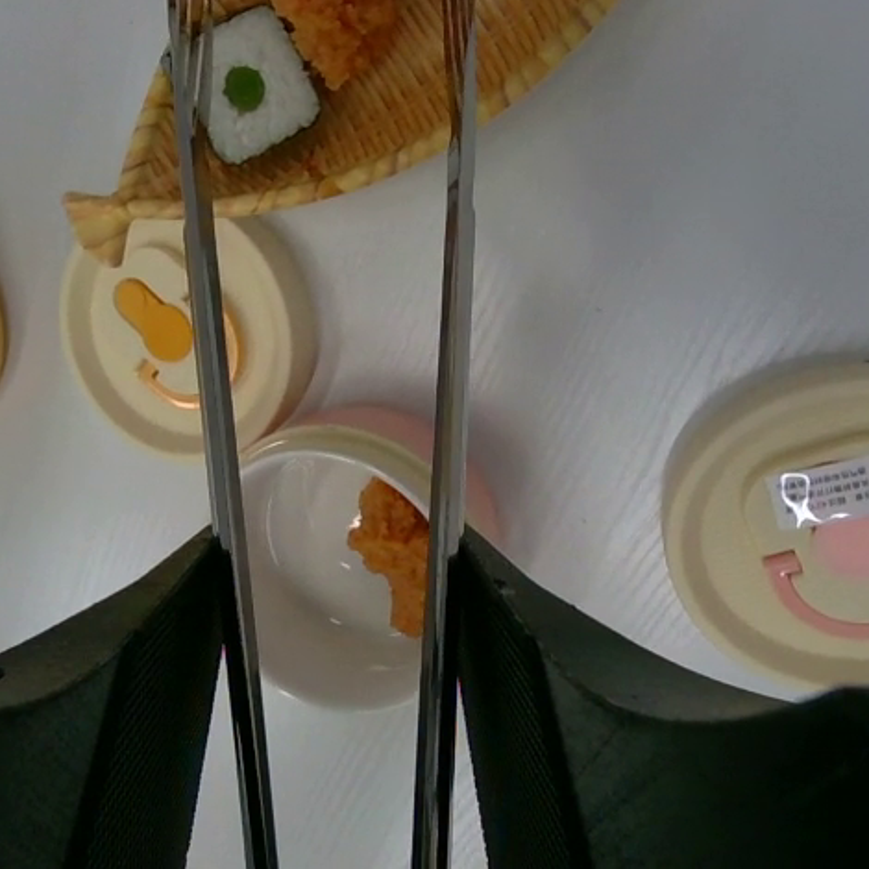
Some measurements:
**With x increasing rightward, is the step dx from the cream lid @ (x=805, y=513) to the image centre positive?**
No

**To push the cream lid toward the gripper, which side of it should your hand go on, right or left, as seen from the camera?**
Right

